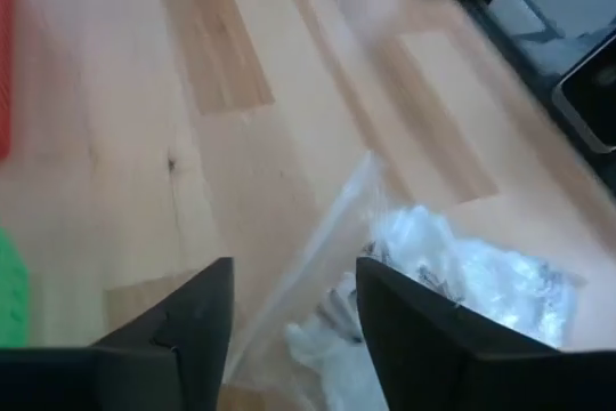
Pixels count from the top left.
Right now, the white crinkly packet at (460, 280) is 5.7 cm from the gripper tips.
